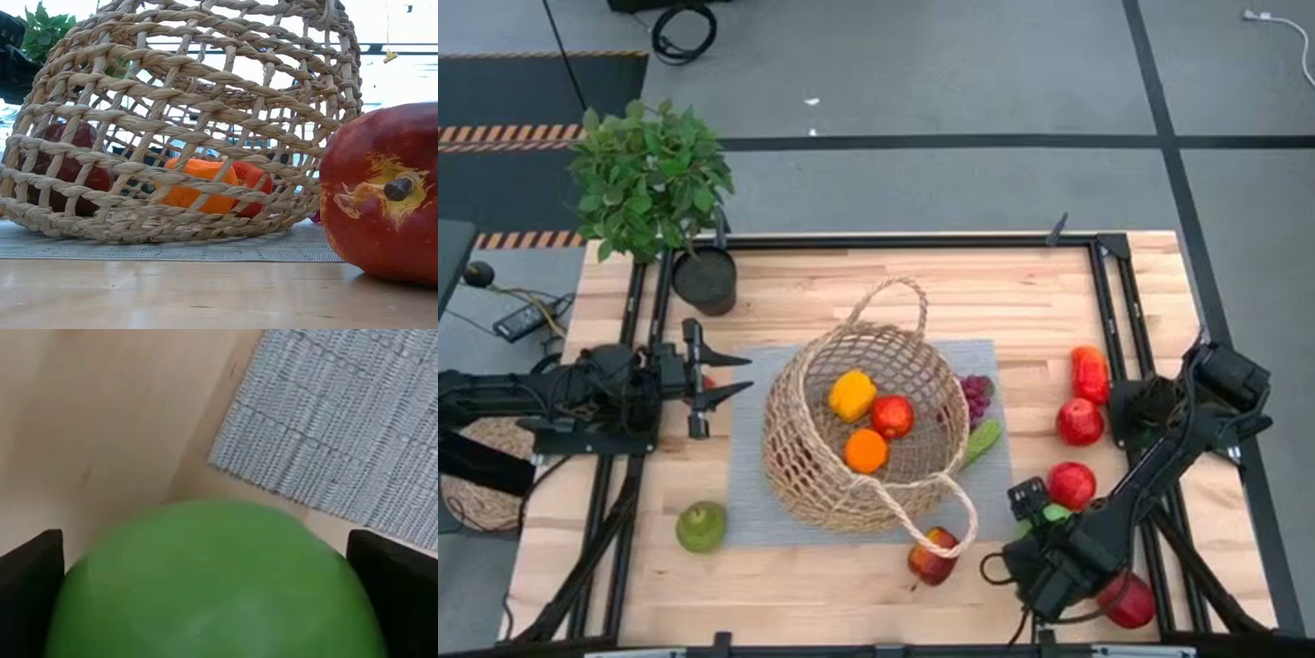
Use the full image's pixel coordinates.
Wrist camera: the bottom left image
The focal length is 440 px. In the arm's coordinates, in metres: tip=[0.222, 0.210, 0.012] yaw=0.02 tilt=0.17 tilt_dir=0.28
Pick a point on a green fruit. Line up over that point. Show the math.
Green fruit: at (213, 619)
Spot straight below the gripper: (213, 545)
Gap right in the picture ≈ -0.009 m
Gap up in the picture ≈ 0.006 m, ignoring height (the point only appears below the landing spot because of the viewpoint)
Picture right, in the arm's axes = (cos(yaw), sin(yaw)) = (cos(0.02), sin(0.02)) = (1.000, 0.020)
Picture up, in the arm's axes = (-sin(yaw), cos(yaw)) = (-0.020, 1.000)
Move = gap right · picture right + gap up · picture up = -0.009 · (1.000, 0.020) + 0.006 · (-0.020, 1.000) = (-0.009, 0.006) m
New position = tip + move = (0.222, 0.210) + (-0.009, 0.006) = (0.213, 0.216) m
Distance to move = √((-0.009)² + 0.006²) = 0.011 m
Already lined up (within 0.02 m)? 0.011 < 0.02, so yes
